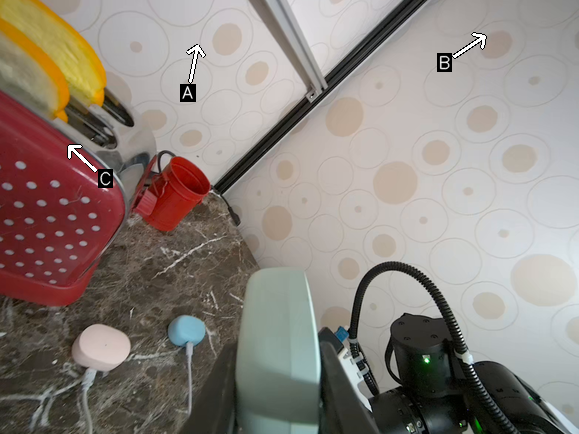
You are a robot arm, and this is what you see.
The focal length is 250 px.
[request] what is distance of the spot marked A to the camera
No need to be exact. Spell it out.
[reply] seventeen inches
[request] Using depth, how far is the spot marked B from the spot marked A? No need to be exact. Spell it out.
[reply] twenty-five inches
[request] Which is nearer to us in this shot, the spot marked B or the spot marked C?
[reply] the spot marked C
